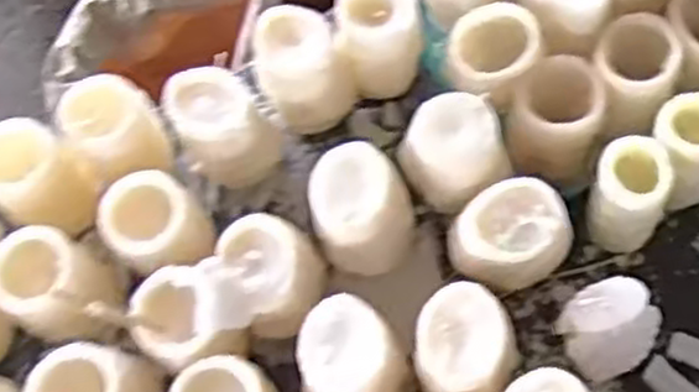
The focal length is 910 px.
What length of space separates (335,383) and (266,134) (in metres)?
0.208

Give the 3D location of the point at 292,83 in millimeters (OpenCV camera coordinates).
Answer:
(-43, -86, 693)

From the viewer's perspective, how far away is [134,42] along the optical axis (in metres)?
1.071

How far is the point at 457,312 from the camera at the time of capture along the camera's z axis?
1.960 feet

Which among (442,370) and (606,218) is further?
(606,218)

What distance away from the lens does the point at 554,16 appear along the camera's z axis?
27.03 inches

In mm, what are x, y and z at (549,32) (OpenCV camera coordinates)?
(155, -126, 690)

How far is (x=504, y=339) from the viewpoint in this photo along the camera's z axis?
597 mm

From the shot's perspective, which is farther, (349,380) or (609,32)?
(609,32)

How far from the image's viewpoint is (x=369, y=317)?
61.0cm

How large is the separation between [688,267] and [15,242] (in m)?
0.490

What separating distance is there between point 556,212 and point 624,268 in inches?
4.62

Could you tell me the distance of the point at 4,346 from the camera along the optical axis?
707mm

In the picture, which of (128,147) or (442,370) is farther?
(128,147)

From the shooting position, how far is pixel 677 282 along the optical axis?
2.272ft

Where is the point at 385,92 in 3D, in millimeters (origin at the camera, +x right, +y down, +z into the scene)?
(29, -83, 724)

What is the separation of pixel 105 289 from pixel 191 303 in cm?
8.3

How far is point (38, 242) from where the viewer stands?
2.099ft

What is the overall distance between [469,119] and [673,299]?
8.48 inches

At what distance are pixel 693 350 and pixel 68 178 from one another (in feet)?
1.571

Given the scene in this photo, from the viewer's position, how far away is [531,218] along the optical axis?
2.019ft
